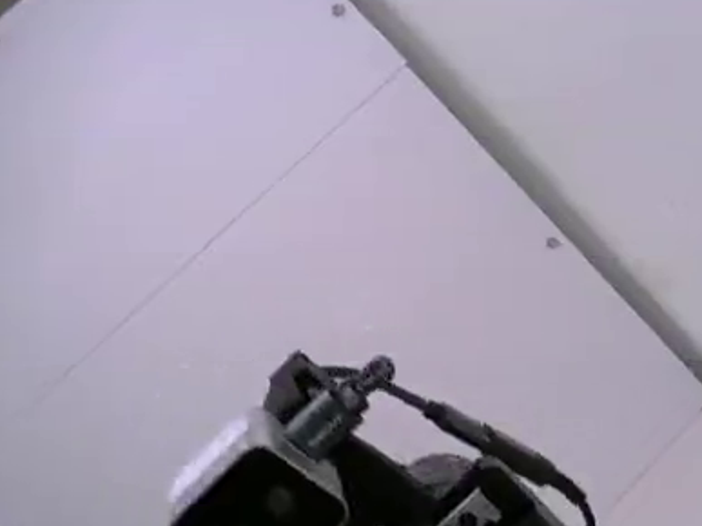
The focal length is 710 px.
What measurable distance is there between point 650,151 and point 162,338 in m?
0.595

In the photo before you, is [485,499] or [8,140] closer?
[485,499]

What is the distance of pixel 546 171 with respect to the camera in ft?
3.014

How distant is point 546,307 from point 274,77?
457 millimetres

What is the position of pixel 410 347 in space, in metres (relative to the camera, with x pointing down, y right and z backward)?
(0.107, 0.076, -0.897)

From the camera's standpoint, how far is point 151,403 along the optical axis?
868 millimetres

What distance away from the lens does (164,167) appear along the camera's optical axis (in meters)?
0.901

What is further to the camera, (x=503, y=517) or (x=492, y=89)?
(x=492, y=89)

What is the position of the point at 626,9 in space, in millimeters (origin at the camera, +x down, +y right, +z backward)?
(-217, 237, -617)

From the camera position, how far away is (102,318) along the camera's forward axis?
0.876 metres

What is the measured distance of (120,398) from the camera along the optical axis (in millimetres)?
866

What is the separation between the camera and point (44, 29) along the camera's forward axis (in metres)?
0.905

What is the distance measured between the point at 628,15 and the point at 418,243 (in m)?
0.382

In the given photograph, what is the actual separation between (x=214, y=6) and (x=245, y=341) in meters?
0.426

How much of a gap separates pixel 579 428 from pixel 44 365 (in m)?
0.674

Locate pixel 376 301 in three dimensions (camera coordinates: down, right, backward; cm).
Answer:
(5.0, 3.3, -90.1)

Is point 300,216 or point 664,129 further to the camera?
point 300,216

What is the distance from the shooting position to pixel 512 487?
0.219 metres

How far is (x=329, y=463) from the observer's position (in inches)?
8.75

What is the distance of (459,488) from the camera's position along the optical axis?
0.225 meters

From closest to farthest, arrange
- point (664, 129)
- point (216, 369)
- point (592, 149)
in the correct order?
point (664, 129), point (592, 149), point (216, 369)

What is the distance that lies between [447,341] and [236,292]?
0.272 metres

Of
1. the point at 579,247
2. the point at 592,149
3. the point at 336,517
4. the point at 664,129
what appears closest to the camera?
the point at 336,517
